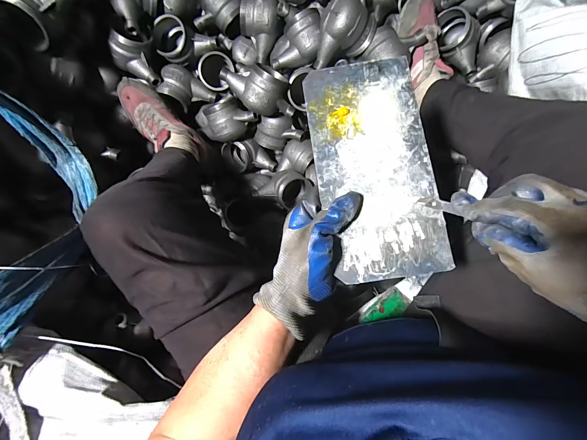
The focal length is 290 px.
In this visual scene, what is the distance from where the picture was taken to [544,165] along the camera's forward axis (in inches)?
12.15

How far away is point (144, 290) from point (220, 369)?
107 mm

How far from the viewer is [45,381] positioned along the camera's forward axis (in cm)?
36.2

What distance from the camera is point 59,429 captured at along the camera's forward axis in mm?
361

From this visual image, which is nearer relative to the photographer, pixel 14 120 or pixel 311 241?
pixel 311 241

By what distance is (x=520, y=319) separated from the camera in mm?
322

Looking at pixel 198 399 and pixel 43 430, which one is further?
pixel 43 430

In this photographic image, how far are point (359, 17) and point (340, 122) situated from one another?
1.014ft

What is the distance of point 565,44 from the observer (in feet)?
1.199

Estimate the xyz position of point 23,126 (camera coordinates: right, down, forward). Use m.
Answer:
(-0.372, -0.129, 0.402)

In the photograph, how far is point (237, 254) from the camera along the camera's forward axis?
1.125ft

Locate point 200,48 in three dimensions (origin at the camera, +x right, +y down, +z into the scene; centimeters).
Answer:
(-19.4, -36.0, 61.2)

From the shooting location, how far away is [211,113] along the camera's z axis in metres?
0.608

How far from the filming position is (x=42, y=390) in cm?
36.0

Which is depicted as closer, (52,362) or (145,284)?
(145,284)

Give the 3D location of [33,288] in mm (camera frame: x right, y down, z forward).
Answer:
(-317, 83, 356)

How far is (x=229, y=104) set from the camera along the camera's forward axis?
24.45 inches

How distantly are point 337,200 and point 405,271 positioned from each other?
0.321 ft

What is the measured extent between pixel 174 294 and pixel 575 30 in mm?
562

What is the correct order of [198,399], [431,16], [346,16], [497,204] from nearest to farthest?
1. [497,204]
2. [198,399]
3. [346,16]
4. [431,16]

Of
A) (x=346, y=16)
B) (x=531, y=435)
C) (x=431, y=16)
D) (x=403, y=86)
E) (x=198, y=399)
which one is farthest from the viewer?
(x=431, y=16)

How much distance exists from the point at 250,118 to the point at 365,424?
0.575m

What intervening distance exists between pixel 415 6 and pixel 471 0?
11.6cm
